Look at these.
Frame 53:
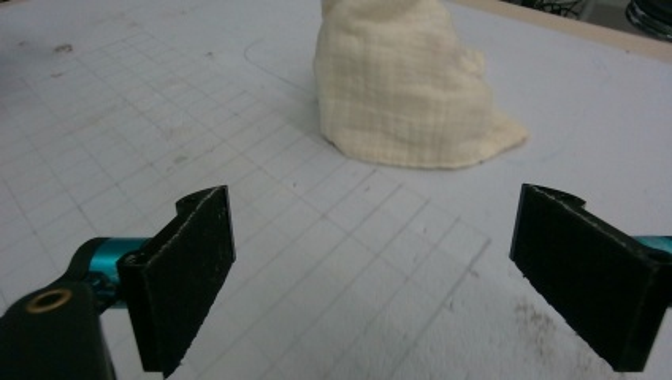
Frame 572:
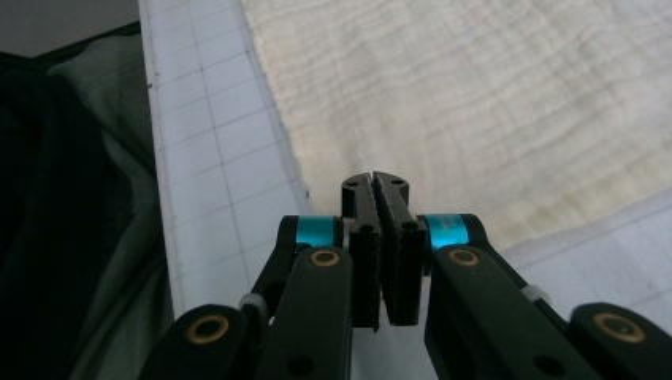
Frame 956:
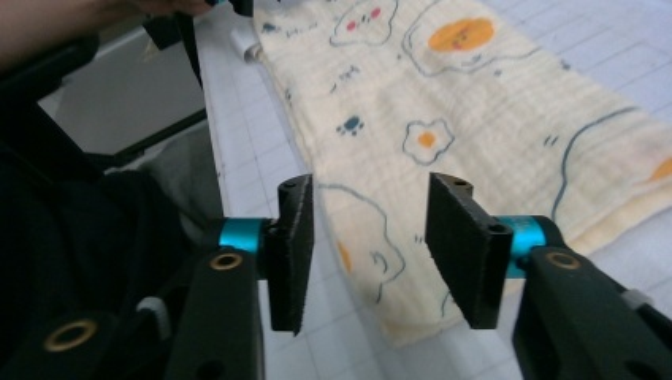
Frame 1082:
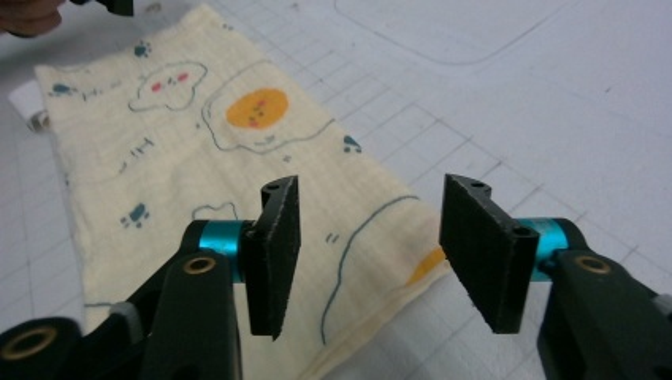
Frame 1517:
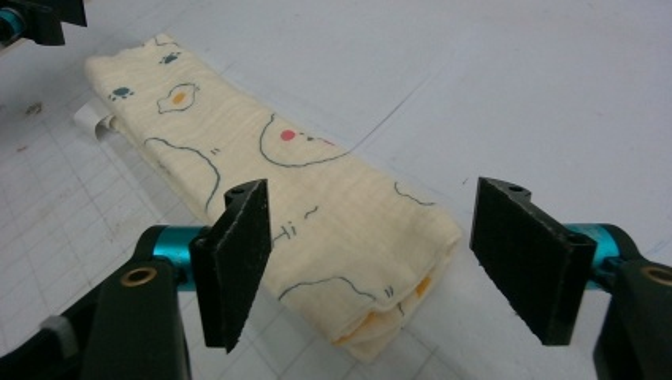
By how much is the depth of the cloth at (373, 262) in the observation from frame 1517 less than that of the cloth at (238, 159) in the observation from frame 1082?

61 mm.

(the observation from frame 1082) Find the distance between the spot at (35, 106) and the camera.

242 mm.

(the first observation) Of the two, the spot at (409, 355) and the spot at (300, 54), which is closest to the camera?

The spot at (409, 355).

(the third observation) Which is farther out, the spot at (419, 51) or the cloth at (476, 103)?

The spot at (419, 51).

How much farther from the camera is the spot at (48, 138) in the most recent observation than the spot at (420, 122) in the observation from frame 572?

148 mm.

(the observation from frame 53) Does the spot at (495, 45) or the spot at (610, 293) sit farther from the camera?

The spot at (495, 45).

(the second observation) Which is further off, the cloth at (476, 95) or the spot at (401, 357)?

The cloth at (476, 95).

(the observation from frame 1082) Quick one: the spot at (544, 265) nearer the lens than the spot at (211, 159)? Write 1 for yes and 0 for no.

1

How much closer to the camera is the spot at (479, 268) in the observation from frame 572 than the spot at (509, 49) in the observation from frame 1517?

140 mm.

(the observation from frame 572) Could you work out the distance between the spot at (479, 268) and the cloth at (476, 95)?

89 mm.

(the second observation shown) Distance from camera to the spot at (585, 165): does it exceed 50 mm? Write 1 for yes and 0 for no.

1

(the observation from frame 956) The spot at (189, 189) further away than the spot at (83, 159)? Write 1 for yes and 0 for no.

0

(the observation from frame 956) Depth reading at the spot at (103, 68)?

2040 mm.

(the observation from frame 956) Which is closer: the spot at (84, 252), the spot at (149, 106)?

The spot at (84, 252).

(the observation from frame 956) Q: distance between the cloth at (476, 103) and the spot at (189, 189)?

275 mm.

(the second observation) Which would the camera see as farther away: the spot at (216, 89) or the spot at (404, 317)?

The spot at (216, 89).

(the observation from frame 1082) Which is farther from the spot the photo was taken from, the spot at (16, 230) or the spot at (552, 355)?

The spot at (16, 230).

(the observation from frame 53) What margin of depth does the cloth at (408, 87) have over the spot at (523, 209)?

110 mm.

